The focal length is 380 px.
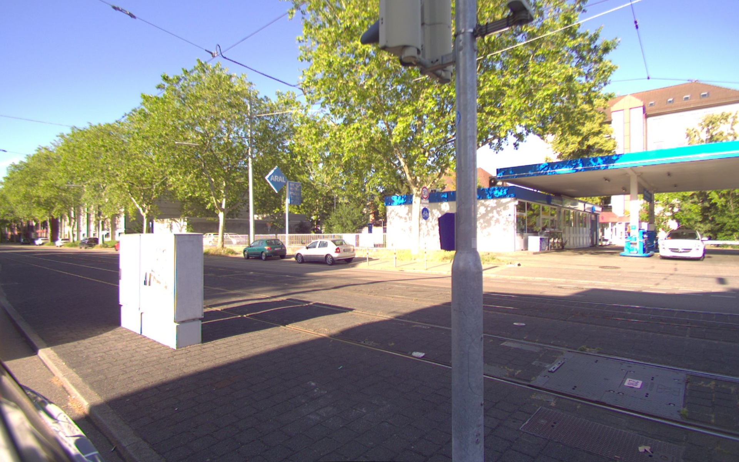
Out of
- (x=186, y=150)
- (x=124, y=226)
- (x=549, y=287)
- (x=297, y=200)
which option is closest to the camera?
(x=549, y=287)

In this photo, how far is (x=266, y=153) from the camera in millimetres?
36505

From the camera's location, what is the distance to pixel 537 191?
2860 centimetres

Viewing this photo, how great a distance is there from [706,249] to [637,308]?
52.5 ft

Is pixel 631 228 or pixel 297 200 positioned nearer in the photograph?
pixel 297 200

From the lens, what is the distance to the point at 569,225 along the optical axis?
32373 millimetres

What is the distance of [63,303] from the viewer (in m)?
8.19

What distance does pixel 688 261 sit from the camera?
18.0 meters

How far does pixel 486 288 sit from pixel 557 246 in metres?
18.4

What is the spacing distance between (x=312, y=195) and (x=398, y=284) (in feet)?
152

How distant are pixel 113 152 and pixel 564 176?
40.2m

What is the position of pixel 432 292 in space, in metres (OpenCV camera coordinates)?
(1.66, 1.48, 9.27)

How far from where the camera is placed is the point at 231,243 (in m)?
36.3

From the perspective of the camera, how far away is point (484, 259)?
62.4 feet

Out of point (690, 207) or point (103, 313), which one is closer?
point (103, 313)

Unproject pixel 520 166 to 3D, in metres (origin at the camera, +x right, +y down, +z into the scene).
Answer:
(9.08, -3.55, 22.26)

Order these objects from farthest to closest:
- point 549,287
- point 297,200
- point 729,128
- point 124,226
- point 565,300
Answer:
1. point 124,226
2. point 729,128
3. point 297,200
4. point 549,287
5. point 565,300

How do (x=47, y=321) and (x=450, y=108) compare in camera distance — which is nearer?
(x=450, y=108)

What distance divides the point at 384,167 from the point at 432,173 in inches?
193

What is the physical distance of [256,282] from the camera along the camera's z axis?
462 inches

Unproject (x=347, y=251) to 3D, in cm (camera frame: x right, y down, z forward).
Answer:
(-89, 119, 2140)

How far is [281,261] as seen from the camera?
25817 mm

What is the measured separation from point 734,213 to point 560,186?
23125 millimetres
